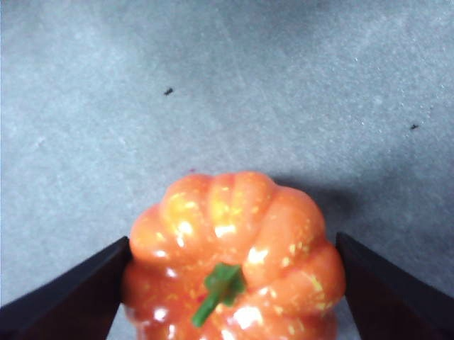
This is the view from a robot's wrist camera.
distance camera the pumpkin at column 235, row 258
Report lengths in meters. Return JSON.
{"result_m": 0.097}
